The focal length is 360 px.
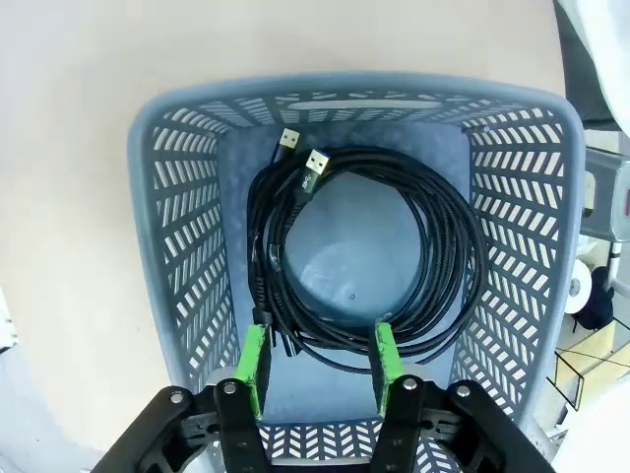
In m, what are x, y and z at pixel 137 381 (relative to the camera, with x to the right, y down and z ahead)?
(-0.180, 0.140, 0.313)

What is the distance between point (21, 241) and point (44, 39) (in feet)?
0.648

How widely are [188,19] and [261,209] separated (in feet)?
0.540

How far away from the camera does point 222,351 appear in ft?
0.827

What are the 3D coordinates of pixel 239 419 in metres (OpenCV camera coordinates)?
(-0.020, 0.048, 0.088)

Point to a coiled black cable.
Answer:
(369, 260)

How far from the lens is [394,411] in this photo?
89 mm

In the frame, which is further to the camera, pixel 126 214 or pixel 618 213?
pixel 618 213

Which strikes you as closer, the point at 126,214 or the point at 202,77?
the point at 202,77

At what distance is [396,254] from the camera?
284 mm

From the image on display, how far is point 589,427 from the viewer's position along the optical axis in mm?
376

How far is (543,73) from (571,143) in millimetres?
160

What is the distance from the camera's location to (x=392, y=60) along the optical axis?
0.245 m

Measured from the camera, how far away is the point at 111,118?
246 millimetres

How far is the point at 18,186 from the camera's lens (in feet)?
0.832

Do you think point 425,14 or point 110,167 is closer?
point 425,14

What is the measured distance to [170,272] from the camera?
0.168 metres

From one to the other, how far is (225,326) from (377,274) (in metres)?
0.128
